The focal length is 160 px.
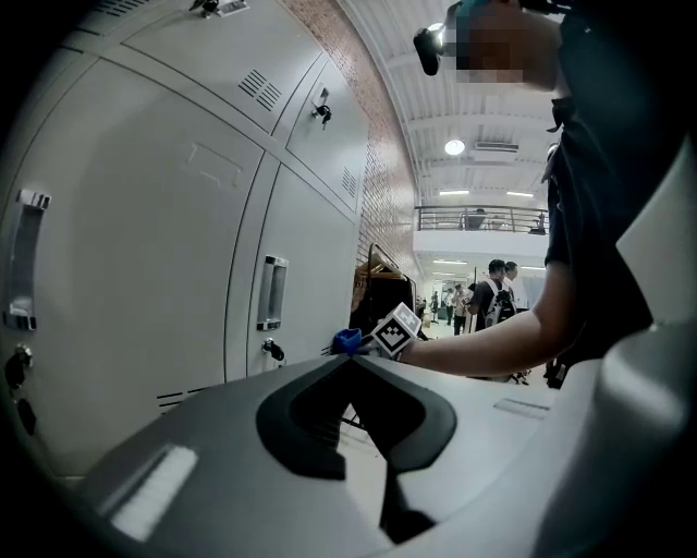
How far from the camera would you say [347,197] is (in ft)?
1.33

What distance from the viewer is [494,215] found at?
3929 mm

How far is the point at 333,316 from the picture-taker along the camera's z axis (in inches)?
14.63

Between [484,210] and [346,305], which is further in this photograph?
[484,210]

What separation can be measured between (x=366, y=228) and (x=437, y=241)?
3.57 metres

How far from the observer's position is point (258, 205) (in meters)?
0.19

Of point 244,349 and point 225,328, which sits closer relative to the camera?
point 225,328

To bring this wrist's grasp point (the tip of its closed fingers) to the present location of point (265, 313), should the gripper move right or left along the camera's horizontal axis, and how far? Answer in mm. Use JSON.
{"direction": "left", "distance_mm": 125}

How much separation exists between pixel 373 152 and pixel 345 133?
1.78 metres

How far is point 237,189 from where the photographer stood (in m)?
0.17

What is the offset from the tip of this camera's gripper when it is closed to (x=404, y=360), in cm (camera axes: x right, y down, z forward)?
(10.9, 12.2, 20.5)

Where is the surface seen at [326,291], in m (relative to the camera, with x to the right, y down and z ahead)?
(-0.048, 0.030, 0.342)

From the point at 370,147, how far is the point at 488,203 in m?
4.96

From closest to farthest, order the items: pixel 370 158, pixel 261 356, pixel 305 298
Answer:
pixel 261 356, pixel 305 298, pixel 370 158

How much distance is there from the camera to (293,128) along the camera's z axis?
223 millimetres

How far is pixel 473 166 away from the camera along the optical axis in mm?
3520

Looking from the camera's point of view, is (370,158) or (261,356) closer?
(261,356)

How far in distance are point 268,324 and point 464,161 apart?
5.79 metres

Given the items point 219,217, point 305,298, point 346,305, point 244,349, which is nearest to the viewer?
point 219,217

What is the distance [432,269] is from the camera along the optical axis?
15.593ft

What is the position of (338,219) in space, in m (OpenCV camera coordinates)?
(-0.025, -0.134, 0.369)

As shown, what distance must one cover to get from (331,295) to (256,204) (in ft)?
0.77

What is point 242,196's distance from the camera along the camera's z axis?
172 mm

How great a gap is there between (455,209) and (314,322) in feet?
18.71

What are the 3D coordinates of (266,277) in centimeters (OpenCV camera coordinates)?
(-11.5, 0.0, 21.4)

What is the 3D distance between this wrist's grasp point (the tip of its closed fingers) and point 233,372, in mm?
177

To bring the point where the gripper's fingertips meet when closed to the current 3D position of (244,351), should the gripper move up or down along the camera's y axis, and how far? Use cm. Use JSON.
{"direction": "down", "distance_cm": 4.4}
